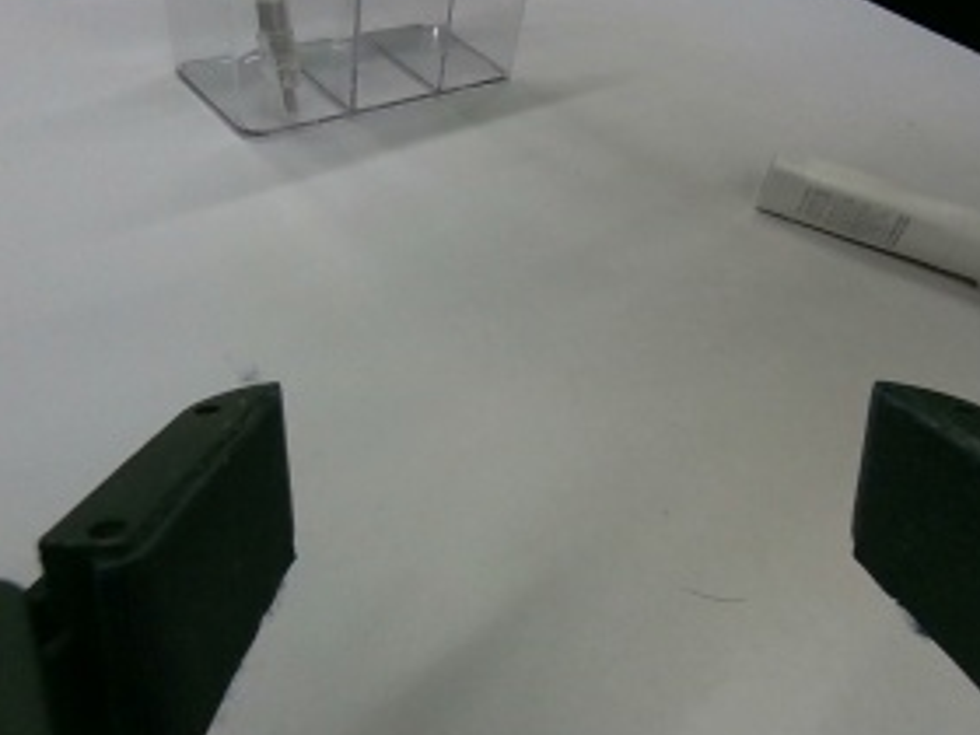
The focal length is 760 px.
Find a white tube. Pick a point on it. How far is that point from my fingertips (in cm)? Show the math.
Where the fingertips would meet: at (578, 422), depth ≈ 11.4 cm
White tube: at (831, 197), depth ≈ 28.0 cm
Forward = object depth - fingertip depth = 28.0 - 11.4 = 16.6 cm
Right of the fingertips ≈ 10.7 cm
Down from the fingertips ≈ -7.2 cm
Distance = √(forward² + right² + down²) = √(16.6² + 10.7² + (-7.2)²) = 21.0 cm
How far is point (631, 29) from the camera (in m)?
0.402
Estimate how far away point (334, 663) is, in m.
0.144
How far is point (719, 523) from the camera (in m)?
0.186
